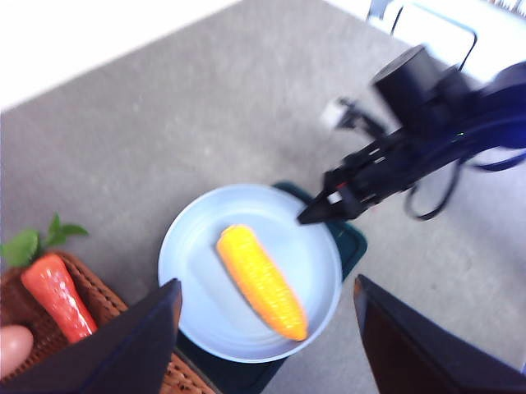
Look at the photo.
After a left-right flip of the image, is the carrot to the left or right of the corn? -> Right.
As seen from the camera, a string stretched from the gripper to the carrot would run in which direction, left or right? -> Left.
